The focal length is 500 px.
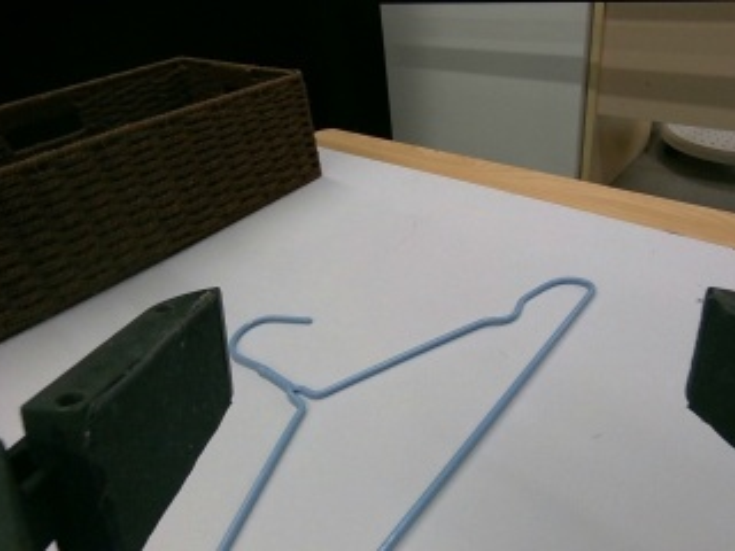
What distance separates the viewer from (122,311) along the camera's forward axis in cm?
43.5

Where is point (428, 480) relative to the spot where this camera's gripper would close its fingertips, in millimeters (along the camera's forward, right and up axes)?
(143, 13, -99)

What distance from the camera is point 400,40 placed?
159.1 cm

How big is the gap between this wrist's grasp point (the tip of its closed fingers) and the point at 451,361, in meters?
0.22

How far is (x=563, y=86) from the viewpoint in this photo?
133.3 cm

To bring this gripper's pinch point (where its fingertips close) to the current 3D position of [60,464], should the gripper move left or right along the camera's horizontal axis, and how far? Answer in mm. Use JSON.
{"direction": "left", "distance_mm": 55}

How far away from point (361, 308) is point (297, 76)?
11.05 inches

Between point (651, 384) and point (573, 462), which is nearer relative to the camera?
point (573, 462)

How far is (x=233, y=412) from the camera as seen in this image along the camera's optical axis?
0.32 m

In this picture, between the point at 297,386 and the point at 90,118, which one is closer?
the point at 297,386

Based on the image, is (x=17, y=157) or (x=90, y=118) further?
(x=90, y=118)

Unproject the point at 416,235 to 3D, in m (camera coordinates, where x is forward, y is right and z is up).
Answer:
(0.454, 0.046, 0.037)

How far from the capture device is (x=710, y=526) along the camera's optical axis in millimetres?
208

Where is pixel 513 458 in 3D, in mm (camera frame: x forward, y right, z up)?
(255, 77, -96)

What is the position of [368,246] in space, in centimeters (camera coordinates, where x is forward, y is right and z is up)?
(45.3, 0.2, 2.6)

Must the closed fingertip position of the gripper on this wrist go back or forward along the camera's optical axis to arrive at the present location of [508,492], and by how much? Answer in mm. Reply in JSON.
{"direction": "forward", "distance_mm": 129}

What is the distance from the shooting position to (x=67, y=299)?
1.456 ft

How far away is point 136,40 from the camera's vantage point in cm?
109.4

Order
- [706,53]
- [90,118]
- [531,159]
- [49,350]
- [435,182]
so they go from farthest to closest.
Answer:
1. [531,159]
2. [706,53]
3. [90,118]
4. [435,182]
5. [49,350]

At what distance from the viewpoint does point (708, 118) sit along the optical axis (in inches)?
45.76

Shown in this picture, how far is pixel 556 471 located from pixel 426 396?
0.09 metres

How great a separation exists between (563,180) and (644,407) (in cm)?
32.2

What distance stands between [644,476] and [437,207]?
1.028 feet

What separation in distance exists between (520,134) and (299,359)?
135.2cm

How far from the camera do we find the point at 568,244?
0.40 meters

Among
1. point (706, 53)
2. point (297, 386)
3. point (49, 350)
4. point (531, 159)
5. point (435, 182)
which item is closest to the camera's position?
point (297, 386)

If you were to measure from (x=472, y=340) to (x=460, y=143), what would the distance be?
143.0 cm
